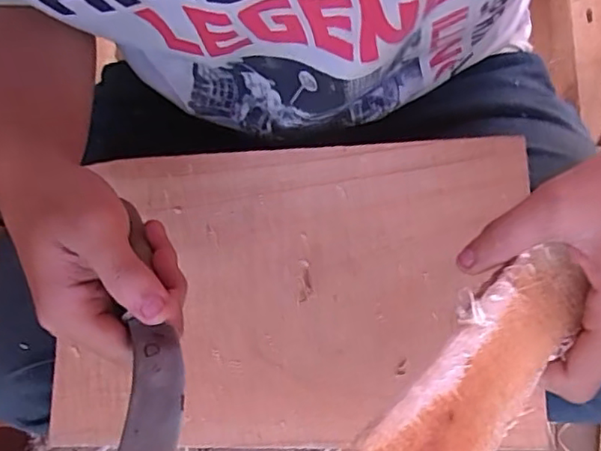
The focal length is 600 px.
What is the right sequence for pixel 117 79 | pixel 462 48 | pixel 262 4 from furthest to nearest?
1. pixel 117 79
2. pixel 462 48
3. pixel 262 4

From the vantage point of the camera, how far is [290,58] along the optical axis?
40.9 centimetres

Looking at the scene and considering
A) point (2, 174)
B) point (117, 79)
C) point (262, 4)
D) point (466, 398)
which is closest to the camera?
point (466, 398)

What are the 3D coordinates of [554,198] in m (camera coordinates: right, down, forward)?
(0.111, -0.012, 0.256)

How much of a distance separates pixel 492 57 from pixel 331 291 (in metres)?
0.265

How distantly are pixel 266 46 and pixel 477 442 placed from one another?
28.3cm

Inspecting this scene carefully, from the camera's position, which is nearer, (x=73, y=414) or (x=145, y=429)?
(x=145, y=429)

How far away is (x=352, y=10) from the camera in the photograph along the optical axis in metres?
0.352

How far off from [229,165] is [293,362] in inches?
5.85

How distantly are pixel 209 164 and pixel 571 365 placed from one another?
283 millimetres

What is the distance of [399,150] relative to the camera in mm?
418

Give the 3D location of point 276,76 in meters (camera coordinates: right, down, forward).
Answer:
(-0.016, -0.103, 0.431)

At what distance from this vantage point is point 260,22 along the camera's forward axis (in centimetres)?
37.8

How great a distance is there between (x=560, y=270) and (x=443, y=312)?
0.380 ft

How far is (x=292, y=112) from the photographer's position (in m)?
0.437

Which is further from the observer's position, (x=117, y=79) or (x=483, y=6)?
(x=117, y=79)

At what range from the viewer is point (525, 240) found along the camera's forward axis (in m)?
0.262

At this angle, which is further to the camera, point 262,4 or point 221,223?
point 221,223

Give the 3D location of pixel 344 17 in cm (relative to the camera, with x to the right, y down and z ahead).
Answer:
(2.6, -12.0, 36.0)

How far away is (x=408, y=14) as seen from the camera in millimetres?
336

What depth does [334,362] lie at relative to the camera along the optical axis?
15.22 inches

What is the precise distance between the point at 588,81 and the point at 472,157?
0.296 m

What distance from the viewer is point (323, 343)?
391mm
